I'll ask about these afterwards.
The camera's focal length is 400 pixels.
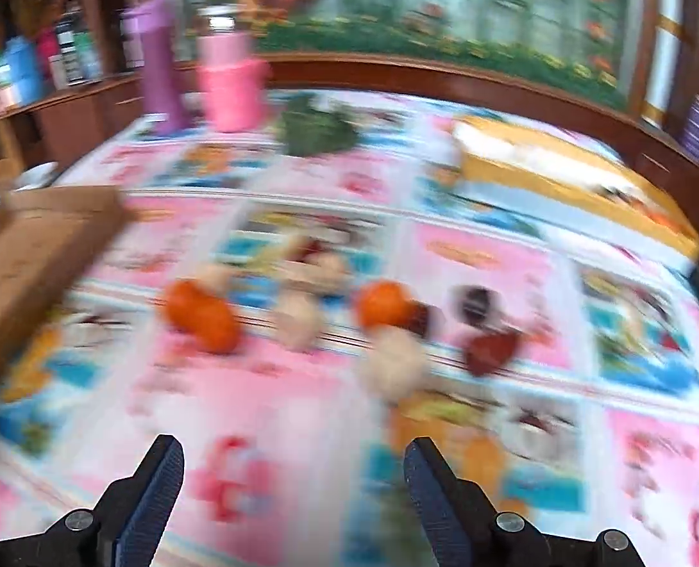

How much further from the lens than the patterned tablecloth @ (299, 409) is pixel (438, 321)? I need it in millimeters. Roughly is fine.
53 mm
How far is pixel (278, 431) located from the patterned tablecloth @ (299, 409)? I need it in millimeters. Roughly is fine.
17 mm
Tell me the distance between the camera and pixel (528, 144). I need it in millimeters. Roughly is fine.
448 mm
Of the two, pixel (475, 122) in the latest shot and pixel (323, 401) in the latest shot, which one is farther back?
pixel (475, 122) in the latest shot
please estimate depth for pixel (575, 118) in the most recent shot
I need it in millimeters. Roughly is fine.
1106 mm
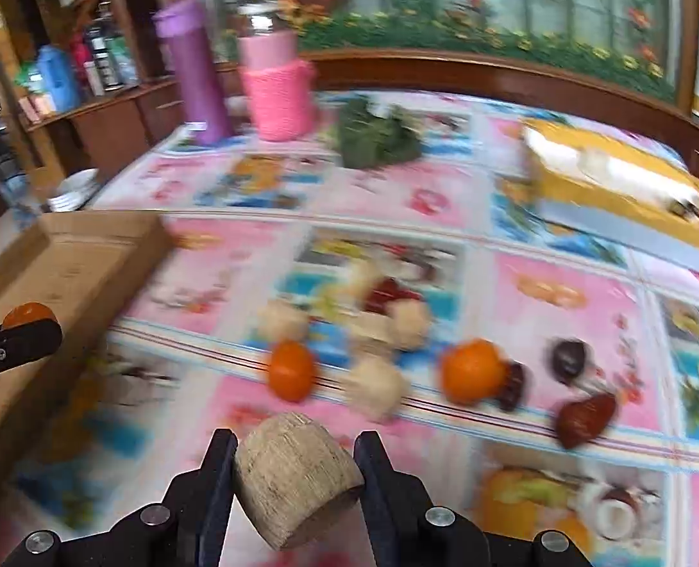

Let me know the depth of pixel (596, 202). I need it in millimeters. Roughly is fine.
278 mm
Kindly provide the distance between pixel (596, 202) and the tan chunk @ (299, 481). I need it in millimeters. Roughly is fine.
315 mm
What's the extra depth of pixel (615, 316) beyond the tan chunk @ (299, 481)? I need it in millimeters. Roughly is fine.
145 mm
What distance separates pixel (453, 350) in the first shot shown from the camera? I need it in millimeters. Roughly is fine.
233 mm
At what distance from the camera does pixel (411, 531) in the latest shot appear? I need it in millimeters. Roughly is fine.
67 mm
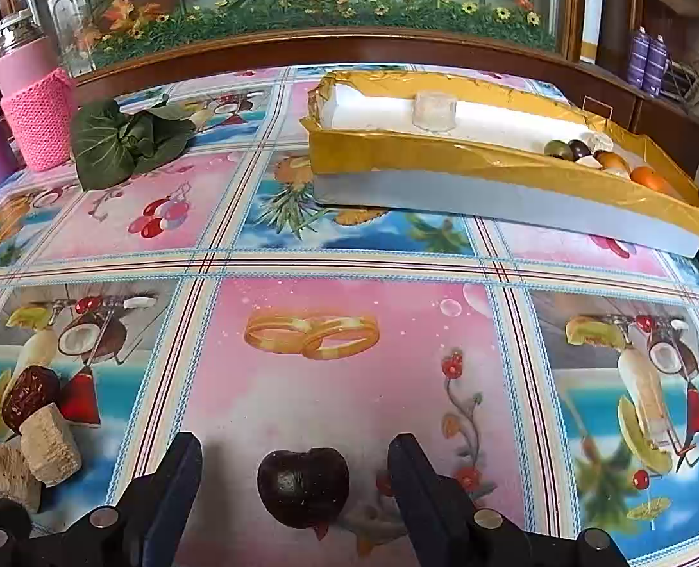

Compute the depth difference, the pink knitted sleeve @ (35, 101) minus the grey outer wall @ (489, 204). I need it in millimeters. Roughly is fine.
57 mm
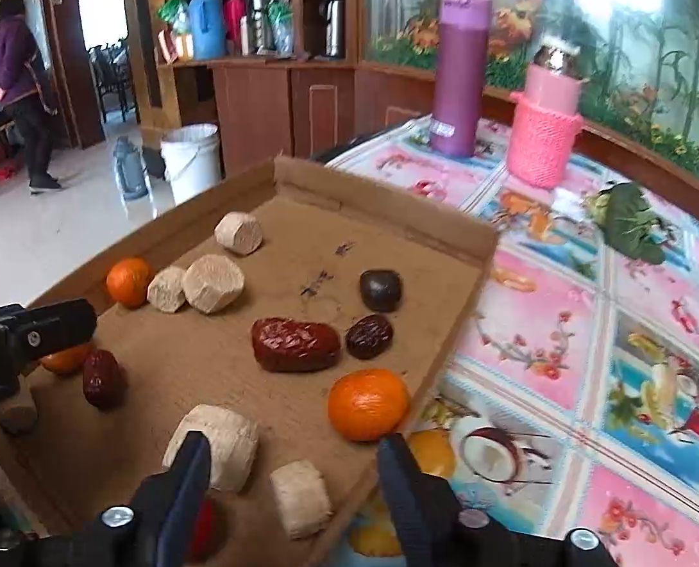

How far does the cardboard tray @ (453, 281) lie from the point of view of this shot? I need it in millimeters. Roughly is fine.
271 mm
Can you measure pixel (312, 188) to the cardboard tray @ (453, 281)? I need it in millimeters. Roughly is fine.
143 mm
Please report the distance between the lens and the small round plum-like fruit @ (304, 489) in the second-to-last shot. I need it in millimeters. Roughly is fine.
96 mm
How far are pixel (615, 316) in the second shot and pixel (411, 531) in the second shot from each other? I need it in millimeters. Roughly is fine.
246 mm
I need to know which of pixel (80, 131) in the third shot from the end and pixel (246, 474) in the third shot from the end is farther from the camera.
pixel (80, 131) in the third shot from the end
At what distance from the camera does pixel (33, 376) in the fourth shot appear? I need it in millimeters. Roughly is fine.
175 mm
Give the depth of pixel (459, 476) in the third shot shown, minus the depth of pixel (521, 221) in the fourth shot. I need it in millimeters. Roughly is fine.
-245 mm
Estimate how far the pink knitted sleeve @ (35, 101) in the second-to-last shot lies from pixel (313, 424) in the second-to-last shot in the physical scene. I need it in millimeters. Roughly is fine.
402 mm
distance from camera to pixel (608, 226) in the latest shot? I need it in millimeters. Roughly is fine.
350 mm
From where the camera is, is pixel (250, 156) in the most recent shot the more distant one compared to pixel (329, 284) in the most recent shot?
yep
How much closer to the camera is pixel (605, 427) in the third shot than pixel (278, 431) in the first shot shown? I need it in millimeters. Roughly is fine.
58 mm
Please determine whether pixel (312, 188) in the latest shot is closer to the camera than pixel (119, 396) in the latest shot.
nope
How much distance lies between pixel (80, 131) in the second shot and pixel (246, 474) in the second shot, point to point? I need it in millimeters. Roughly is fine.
1905 mm
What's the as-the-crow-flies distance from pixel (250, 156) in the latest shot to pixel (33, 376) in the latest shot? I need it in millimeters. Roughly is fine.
1615 mm
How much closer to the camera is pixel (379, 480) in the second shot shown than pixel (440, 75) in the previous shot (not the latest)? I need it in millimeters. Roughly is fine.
243 mm
